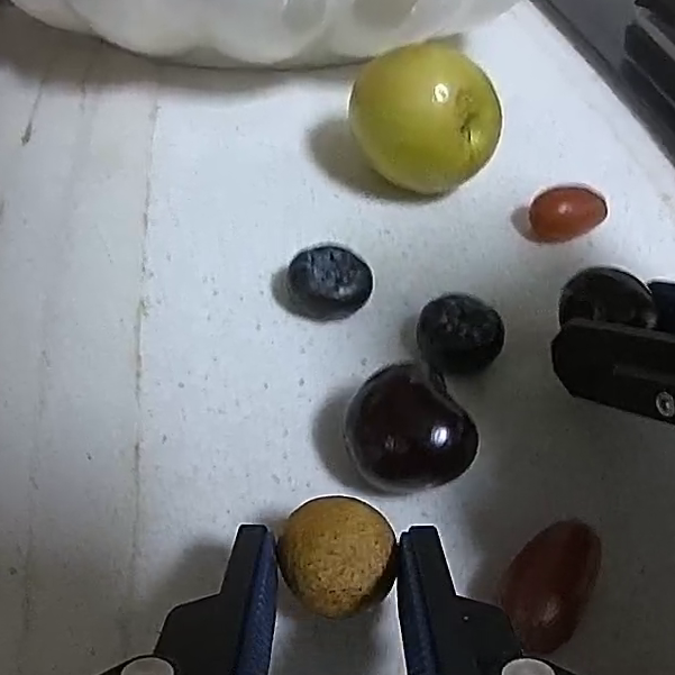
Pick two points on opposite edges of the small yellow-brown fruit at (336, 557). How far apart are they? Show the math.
Real size ≈ 2.1 cm
Endpoints: (336, 496), (336, 617)
Apparent size = 617 - 496 = 121 px
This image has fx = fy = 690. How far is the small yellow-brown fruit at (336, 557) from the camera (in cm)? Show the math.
Distance = focal length * real size / apparent size = 690 * 2.1 / 121 = 12.0 cm
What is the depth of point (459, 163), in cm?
19.9
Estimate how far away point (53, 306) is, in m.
0.178
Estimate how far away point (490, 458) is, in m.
0.162
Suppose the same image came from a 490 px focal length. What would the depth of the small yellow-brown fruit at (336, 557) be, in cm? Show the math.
Distance = focal length * real size / apparent size = 490 * 2.1 / 121 = 8.5 cm
